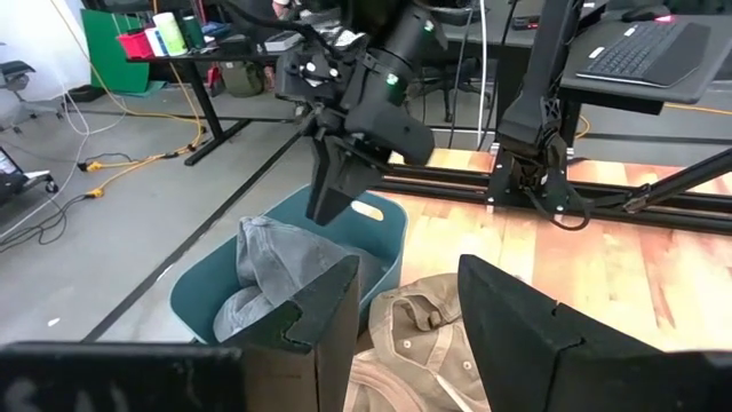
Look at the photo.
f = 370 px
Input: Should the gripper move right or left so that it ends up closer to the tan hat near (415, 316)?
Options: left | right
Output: right
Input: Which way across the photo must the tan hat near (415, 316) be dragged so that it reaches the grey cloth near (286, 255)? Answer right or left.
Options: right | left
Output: left
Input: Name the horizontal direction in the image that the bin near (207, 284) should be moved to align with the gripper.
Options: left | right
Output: right
